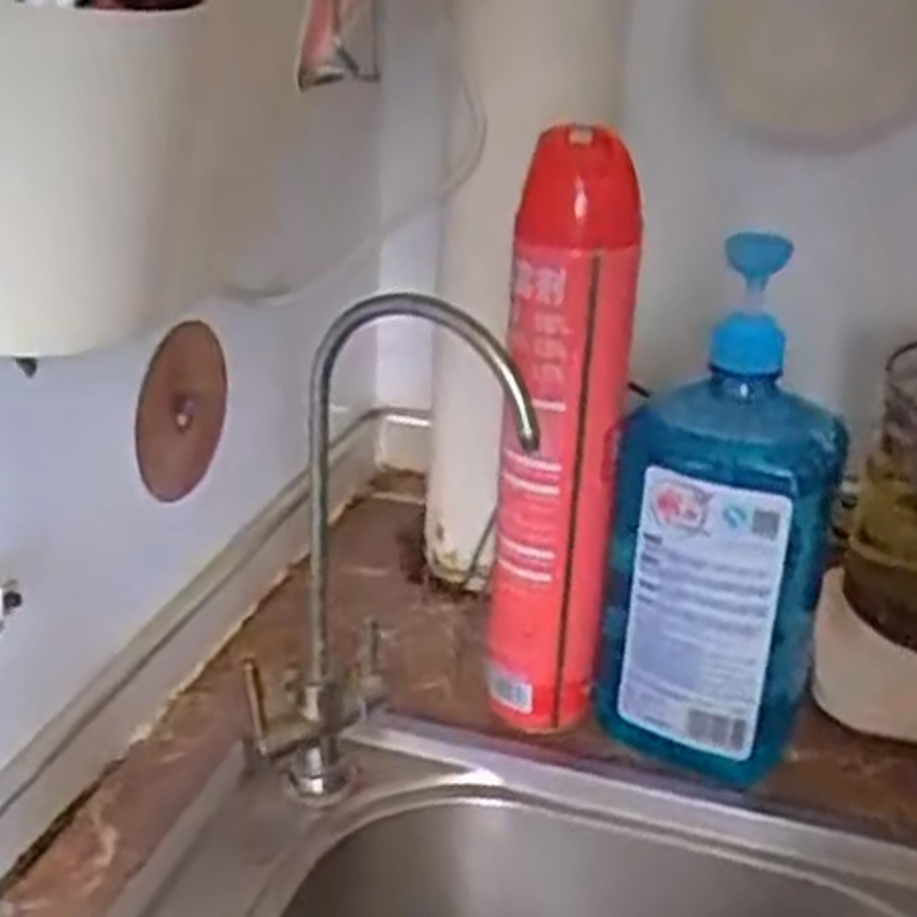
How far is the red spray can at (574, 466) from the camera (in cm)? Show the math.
Endpoints: (585, 124), (543, 731)
Actual size: about 32.7 cm
Size in the image = sqrt((585 - 543)^2 + (731 - 124)^2) = 608 px
Focal length: about 1240 px
Depth = focal length * actual size / size in the image = 1240 * 32.7 / 608 = 66.7 cm
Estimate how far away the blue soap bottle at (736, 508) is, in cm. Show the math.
Endpoints: (771, 234), (678, 765)
Actual size: about 28.2 cm
Size in the image = sqrt((771 - 678)^2 + (765 - 234)^2) = 539 px
Depth = focal length * actual size / size in the image = 1240 * 28.2 / 539 = 64.9 cm
